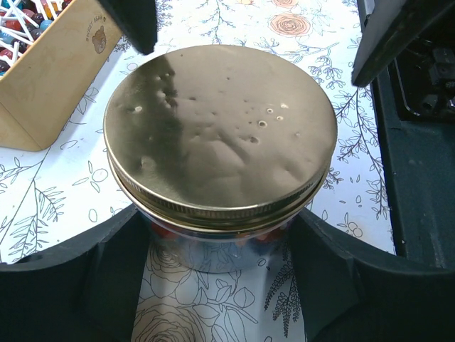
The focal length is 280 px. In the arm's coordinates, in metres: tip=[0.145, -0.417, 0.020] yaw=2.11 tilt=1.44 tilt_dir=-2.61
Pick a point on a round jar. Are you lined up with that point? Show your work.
Round jar: at (220, 132)
Going straight down, the gripper lands at: (219, 207)
Error right in the image: about -0.001 m
Error up in the image: about -0.003 m
Image right, in the arm's axes = (cos(yaw), sin(yaw)) = (cos(2.11), sin(2.11)) = (-0.513, 0.858)
Image up, in the arm's axes = (-sin(yaw), cos(yaw)) = (-0.858, -0.513)
Move = error right * image right + error up * image up = -0.001 * (-0.513, 0.858) + (-0.003) * (-0.858, -0.513) = (0.003, 0.001) m
Target = tip + move = (0.145, -0.417) + (0.003, 0.001) = (0.148, -0.416) m
Distance to move = sqrt(0.003^2 + 0.001^2) = 0.003 m
Lined up (within 0.02 m)? 0.003 < 0.02, so yes
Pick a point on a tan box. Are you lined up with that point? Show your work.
Tan box: at (43, 88)
Going straight down, the gripper lands at: (219, 207)
Error right in the image: about -0.103 m
Error up in the image: about 0.063 m
Image right, in the arm's axes = (cos(yaw), sin(yaw)) = (cos(2.11), sin(2.11)) = (-0.513, 0.858)
Image up, in the arm's axes = (-sin(yaw), cos(yaw)) = (-0.858, -0.513)
Move = error right * image right + error up * image up = -0.103 * (-0.513, 0.858) + 0.063 * (-0.858, -0.513) = (-0.001, -0.121) m
Target = tip + move = (0.145, -0.417) + (-0.001, -0.121) = (0.144, -0.538) m
Distance to move = sqrt((-0.001)^2 + (-0.121)^2) = 0.121 m
Lined up (within 0.02 m)? 0.121 >= 0.02, so no
